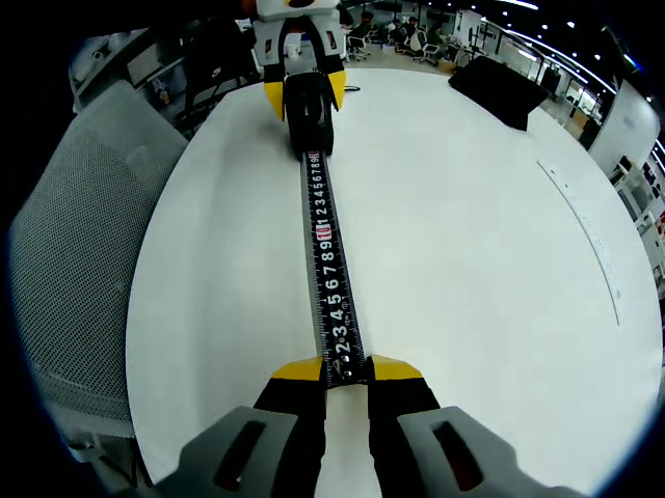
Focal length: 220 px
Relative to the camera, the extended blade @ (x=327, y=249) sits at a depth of 14.9cm.
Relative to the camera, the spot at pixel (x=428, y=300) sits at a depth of 14.2cm.
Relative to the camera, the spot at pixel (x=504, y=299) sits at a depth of 13.7cm.
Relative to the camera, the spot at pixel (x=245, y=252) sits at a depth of 16.4cm.
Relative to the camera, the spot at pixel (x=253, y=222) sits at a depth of 17.9cm.
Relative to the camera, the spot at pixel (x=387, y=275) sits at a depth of 15.2cm.
